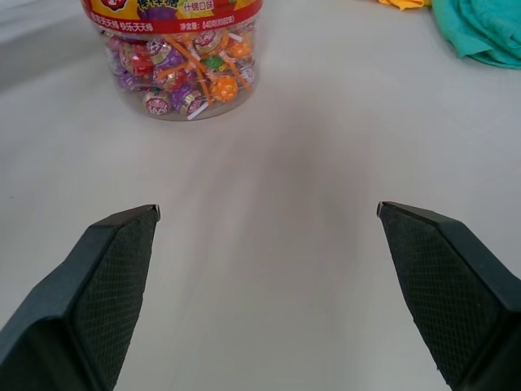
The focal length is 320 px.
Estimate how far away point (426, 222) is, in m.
0.078
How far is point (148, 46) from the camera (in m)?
0.226
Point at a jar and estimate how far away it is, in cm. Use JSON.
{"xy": [181, 54], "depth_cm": 23.3}
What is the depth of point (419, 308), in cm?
7.9
